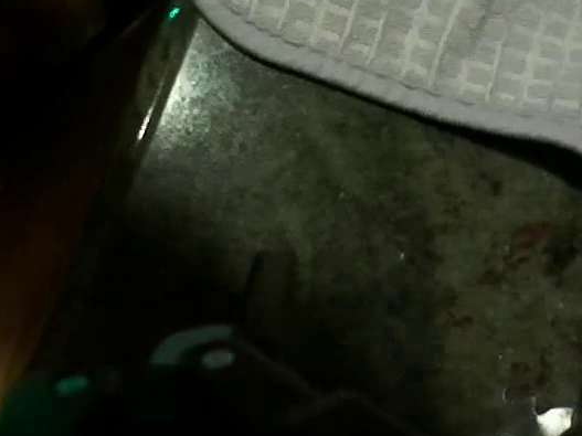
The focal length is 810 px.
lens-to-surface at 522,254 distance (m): 0.34
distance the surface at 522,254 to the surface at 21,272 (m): 1.01
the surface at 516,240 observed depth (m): 0.34
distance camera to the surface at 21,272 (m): 1.23
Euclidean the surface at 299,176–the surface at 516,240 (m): 0.10
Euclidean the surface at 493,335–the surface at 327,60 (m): 0.13
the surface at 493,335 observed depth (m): 0.34
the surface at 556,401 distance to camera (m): 0.34
